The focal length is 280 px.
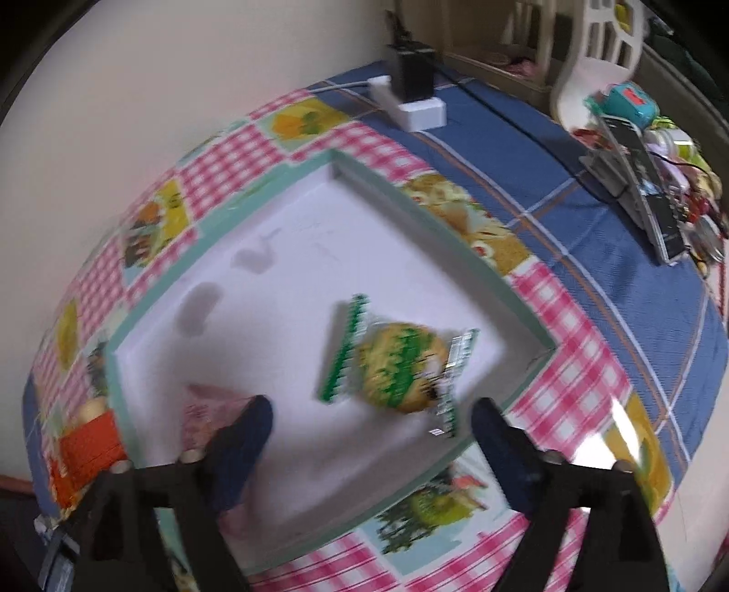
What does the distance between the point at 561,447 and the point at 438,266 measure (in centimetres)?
14.9

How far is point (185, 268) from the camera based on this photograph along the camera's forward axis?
0.202 metres

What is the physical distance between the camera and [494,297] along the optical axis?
164 millimetres

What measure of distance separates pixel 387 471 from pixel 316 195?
0.220 m

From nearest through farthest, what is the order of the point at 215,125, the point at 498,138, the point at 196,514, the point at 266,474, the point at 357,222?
the point at 196,514
the point at 266,474
the point at 357,222
the point at 498,138
the point at 215,125

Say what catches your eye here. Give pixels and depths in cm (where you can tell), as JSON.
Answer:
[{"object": "white plastic chair", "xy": [597, 50]}, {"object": "black adapter", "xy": [413, 73]}, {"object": "table", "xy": [570, 219], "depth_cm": 18.7}, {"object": "white power strip", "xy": [410, 107], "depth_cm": 22.4}, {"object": "glossy pink-and-white gingham oilcloth", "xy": [227, 160], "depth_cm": 27.2}, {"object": "plain cream-white wall", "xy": [191, 68]}]

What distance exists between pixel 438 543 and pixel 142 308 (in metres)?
0.296

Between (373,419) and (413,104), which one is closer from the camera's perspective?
(373,419)

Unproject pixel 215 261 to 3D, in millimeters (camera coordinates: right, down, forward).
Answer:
(-135, -52, 216)

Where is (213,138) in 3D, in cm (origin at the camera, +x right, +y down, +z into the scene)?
(-22.1, -25.8, 28.9)

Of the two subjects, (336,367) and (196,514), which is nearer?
(196,514)

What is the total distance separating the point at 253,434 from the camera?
82 mm

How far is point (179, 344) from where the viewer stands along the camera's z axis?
0.198 meters

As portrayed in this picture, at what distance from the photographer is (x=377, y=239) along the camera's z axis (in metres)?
0.200

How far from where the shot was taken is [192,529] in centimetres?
3.9

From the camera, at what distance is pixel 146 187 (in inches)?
11.25

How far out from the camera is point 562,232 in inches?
7.21

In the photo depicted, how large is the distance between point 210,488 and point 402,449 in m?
0.118
